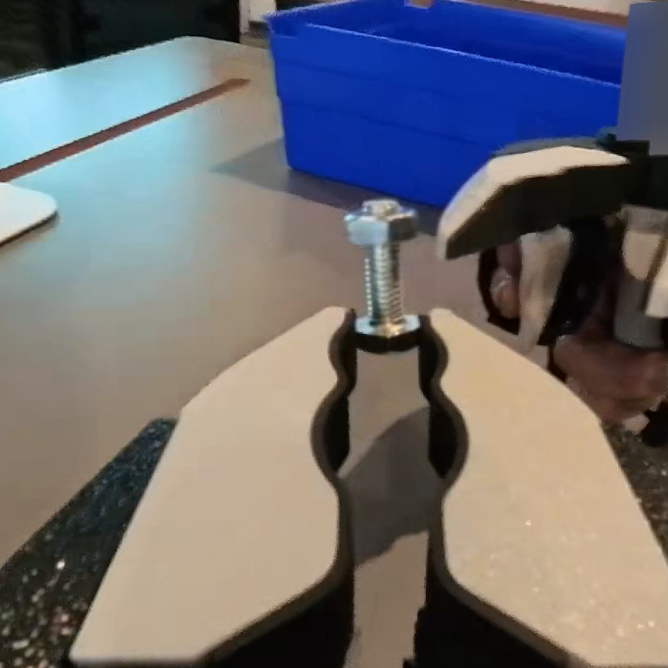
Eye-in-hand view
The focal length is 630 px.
The estimated depth of point (541, 504) from the camera is 0.078 m.
Point (96, 92) appears at a camera distance of 0.633 m.
The picture puts point (216, 82) at a depth of 0.687 m.
From point (332, 37) to point (541, 504) it is 0.391 m.
The real-world distance between point (216, 82) and point (96, 92) is approximately 0.121 m.
